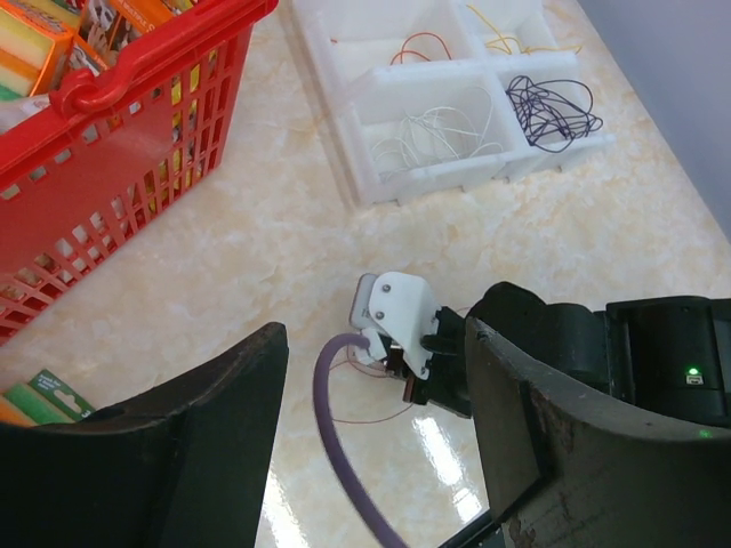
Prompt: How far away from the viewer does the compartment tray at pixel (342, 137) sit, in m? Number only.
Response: 0.483

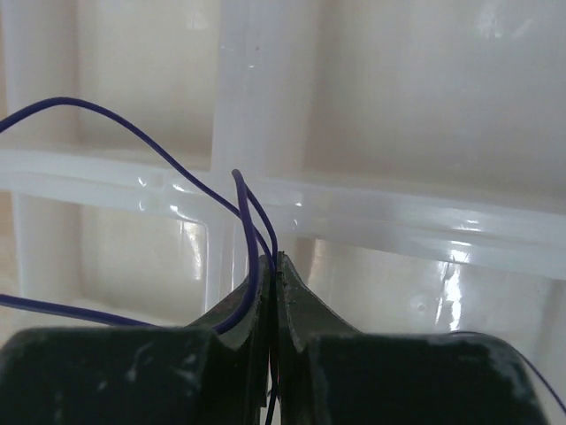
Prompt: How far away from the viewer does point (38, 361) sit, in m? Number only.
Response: 0.032

